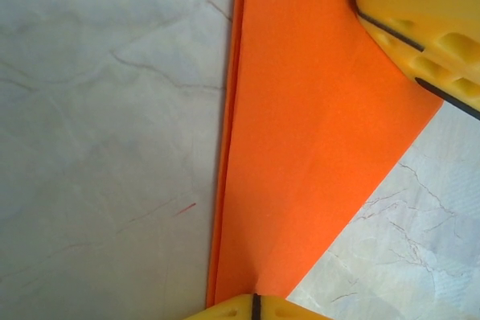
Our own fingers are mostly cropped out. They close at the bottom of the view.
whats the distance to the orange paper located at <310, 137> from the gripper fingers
2.1 in

